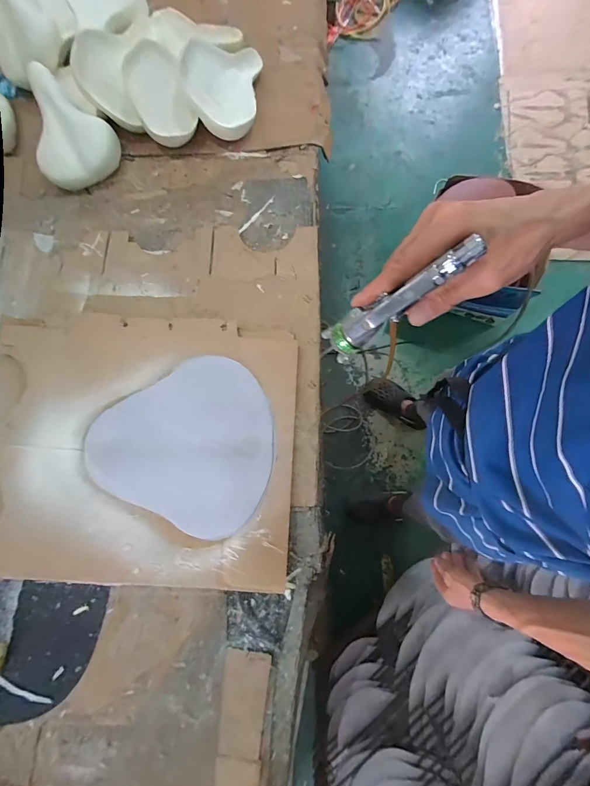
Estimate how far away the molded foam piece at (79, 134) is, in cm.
81.3
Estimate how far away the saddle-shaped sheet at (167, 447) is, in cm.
66.6
